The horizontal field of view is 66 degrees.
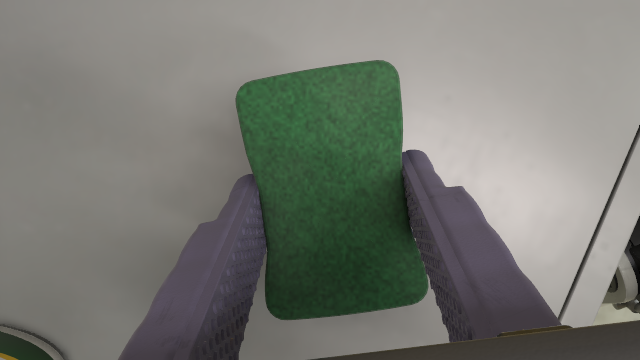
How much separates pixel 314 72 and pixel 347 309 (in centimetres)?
9.2

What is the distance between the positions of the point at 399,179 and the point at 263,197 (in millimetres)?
53

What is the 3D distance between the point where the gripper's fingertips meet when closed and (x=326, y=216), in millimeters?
22

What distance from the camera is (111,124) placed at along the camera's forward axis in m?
0.289

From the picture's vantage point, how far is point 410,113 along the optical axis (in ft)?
0.906

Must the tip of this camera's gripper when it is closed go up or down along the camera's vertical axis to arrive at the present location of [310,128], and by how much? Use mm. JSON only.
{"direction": "up", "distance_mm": 24}

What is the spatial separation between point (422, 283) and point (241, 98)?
9.9cm

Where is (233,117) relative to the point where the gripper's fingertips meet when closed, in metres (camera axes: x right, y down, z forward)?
(-0.056, -0.040, 0.075)

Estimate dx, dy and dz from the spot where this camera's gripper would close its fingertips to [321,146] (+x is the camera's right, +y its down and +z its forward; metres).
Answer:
(-0.005, -0.017, -0.020)

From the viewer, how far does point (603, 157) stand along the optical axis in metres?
0.269

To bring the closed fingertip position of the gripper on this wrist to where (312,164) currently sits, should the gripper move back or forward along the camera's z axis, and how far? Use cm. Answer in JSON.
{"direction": "back", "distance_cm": 2.0}

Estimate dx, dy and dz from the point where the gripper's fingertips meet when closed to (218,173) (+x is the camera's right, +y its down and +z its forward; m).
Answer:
(-0.065, -0.007, 0.077)

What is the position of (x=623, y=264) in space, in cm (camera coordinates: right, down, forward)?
(39.1, 10.9, 63.0)

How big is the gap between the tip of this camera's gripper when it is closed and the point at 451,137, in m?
0.099

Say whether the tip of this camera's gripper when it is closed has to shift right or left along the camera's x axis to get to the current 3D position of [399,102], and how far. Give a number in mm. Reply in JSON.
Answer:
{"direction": "right", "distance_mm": 25}

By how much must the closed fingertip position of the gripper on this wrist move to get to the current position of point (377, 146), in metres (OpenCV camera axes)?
(0.016, -0.016, -0.022)

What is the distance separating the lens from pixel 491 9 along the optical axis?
0.893ft

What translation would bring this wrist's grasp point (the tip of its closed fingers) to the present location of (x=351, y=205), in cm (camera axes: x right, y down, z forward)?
(0.6, 0.6, -2.1)

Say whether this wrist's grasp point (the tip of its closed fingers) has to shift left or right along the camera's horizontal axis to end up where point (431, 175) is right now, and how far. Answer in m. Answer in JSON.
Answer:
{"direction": "right", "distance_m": 0.033}

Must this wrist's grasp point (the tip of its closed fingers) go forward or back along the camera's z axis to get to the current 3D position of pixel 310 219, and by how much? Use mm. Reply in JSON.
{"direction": "back", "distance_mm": 19}
